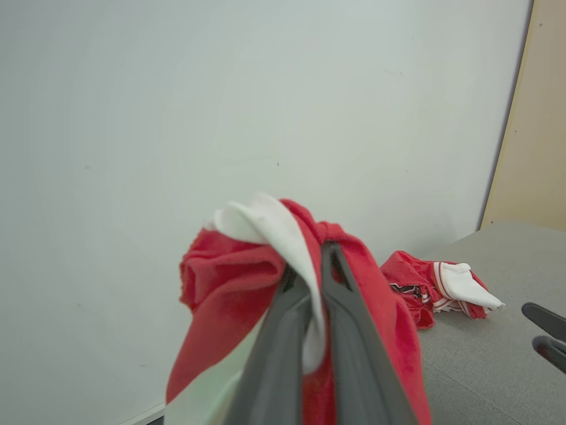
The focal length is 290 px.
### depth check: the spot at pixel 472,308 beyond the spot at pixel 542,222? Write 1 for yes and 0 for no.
0

